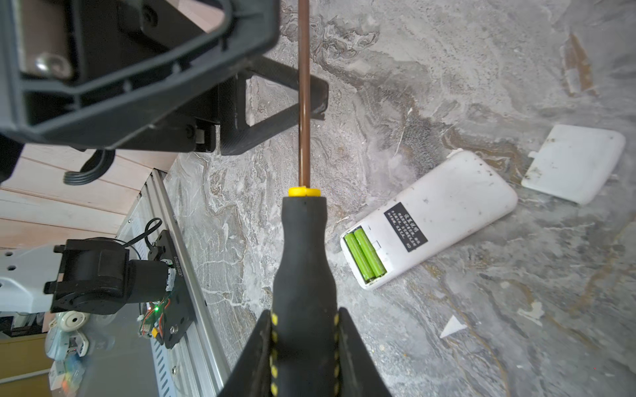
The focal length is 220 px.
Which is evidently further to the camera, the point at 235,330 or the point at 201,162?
the point at 201,162

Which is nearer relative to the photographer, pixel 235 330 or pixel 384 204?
pixel 384 204

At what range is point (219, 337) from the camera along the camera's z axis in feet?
0.975

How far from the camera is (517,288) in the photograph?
0.499 ft

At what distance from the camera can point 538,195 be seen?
15.9 centimetres

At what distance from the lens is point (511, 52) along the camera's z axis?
19.1cm

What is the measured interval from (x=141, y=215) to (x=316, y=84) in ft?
1.946

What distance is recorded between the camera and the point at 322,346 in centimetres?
6.9

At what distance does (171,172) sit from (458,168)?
21.69 inches

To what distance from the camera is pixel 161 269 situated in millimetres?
360

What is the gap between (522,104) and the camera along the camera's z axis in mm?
177

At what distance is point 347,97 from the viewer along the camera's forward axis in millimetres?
280

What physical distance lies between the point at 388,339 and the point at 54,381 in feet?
2.663

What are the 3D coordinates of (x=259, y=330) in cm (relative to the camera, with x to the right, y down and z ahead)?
(-1.4, 4.0, 7.1)

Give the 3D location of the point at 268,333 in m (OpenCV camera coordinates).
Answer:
(-0.011, 0.042, 0.071)

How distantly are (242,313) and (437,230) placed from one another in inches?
9.57

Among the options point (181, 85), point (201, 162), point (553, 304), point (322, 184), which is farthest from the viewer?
point (201, 162)

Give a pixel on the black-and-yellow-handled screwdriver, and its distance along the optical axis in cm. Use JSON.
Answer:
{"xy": [305, 241], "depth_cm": 7.9}
